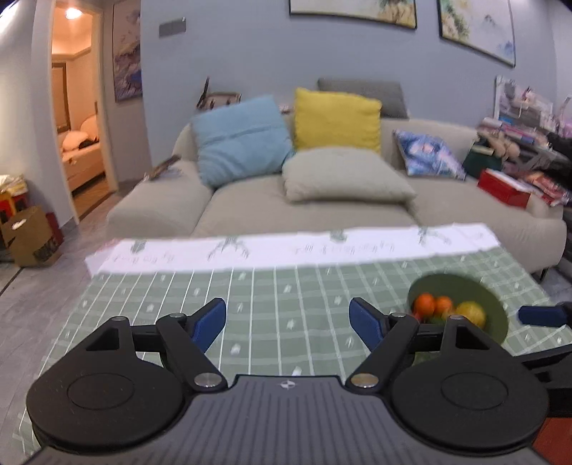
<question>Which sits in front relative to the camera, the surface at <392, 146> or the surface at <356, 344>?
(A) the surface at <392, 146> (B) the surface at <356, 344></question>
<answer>B</answer>
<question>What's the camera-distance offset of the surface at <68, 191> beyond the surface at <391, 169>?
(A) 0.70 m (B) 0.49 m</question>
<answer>A</answer>
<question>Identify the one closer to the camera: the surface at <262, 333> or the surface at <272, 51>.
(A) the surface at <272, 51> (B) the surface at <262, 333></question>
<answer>B</answer>
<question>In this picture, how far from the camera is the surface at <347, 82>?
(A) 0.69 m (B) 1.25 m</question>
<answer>B</answer>
